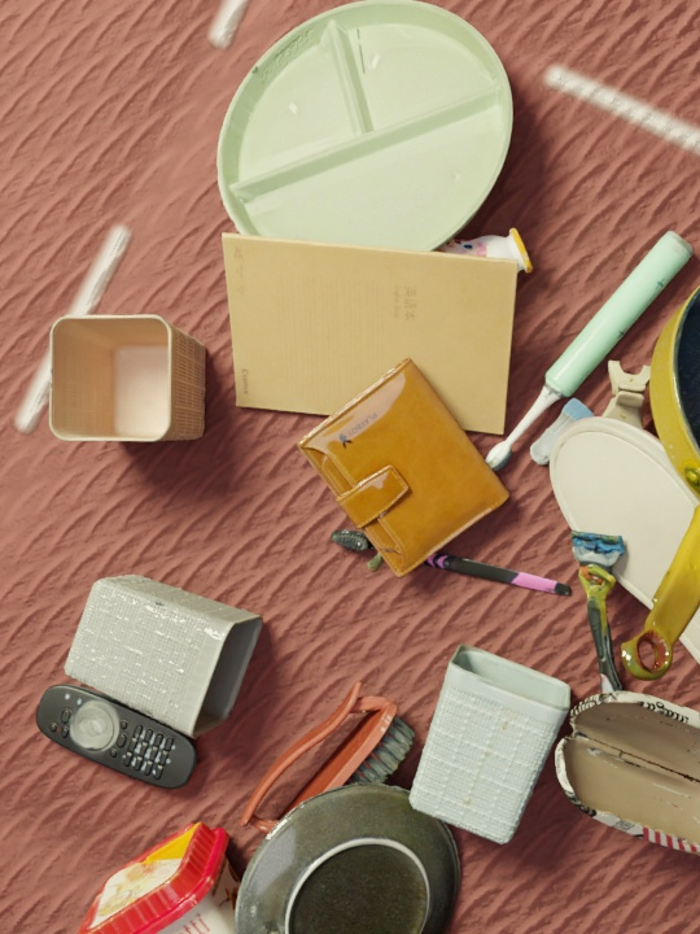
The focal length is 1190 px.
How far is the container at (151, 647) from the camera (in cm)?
90.3
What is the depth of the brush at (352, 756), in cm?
89.6
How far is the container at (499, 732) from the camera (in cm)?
87.0
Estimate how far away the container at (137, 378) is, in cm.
89.5
